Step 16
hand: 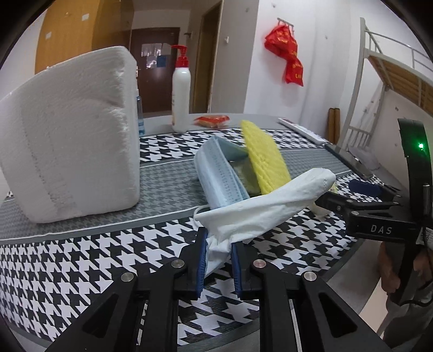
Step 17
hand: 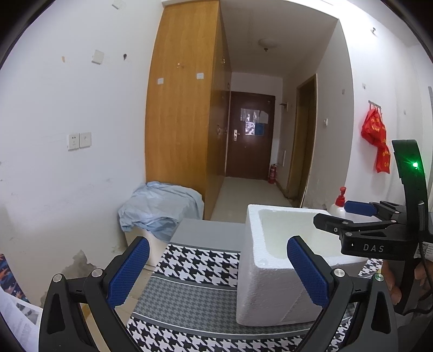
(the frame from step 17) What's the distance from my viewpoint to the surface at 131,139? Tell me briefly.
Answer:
That's 1.181 m.
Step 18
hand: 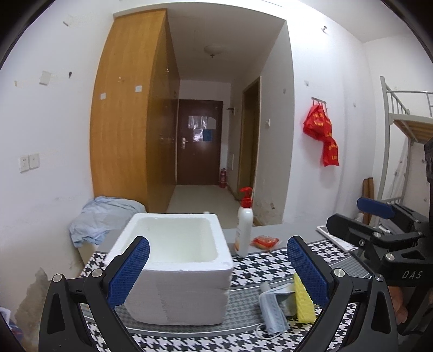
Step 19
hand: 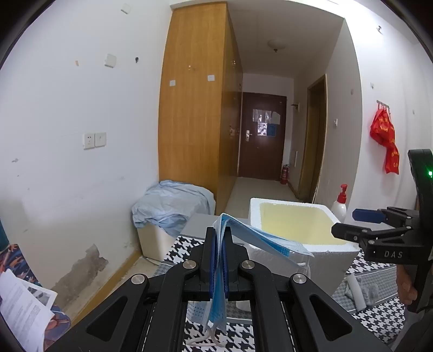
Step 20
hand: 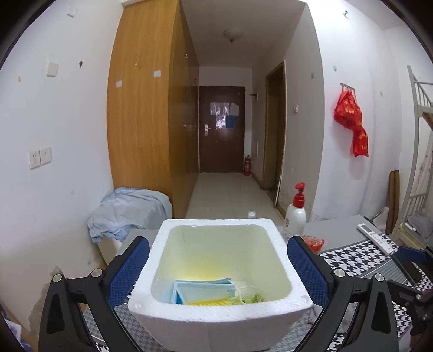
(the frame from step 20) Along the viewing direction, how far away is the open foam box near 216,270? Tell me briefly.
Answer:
0.287 m, roughly.
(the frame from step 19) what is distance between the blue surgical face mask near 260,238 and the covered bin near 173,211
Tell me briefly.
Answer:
About 1.070 m apart.
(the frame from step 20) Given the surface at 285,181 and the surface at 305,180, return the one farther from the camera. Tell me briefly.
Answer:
The farther one is the surface at 285,181.
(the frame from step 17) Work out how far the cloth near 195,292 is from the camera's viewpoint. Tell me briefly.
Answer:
The camera is 0.288 m from the cloth near 195,292.
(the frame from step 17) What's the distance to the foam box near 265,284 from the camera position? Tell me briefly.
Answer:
The depth is 0.168 m.
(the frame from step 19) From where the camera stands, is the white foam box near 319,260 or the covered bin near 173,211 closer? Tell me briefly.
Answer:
The white foam box is the nearer one.
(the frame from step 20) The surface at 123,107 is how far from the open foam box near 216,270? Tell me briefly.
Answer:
Around 1.421 m.
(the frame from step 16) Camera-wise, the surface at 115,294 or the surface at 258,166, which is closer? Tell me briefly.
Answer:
The surface at 115,294 is in front.
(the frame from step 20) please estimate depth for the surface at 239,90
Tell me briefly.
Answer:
The camera is 3.307 m from the surface at 239,90.
